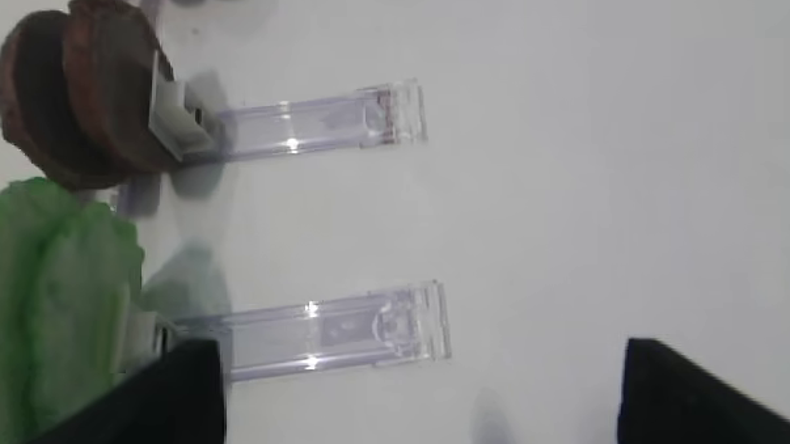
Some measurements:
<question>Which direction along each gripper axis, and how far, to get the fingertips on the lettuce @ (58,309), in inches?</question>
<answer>Left: 5.1 inches, down: 1.5 inches, forward: 4.1 inches.</answer>
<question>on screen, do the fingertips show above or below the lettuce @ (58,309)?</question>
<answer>Below.</answer>
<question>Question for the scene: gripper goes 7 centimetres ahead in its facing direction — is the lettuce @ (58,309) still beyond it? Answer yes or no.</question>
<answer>Yes.</answer>
